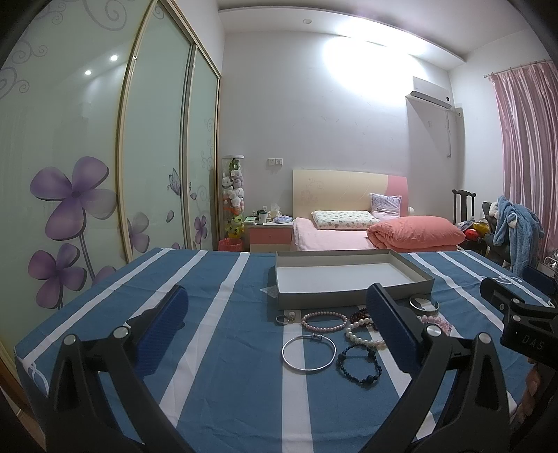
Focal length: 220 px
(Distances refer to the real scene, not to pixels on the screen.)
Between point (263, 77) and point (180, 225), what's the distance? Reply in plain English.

I get 2.01 m.

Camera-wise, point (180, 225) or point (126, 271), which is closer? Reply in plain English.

Point (126, 271) is in front.

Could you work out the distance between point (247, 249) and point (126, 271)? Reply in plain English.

That's roughly 1.89 m.

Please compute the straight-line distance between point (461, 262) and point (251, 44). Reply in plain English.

My estimate is 3.10 m.

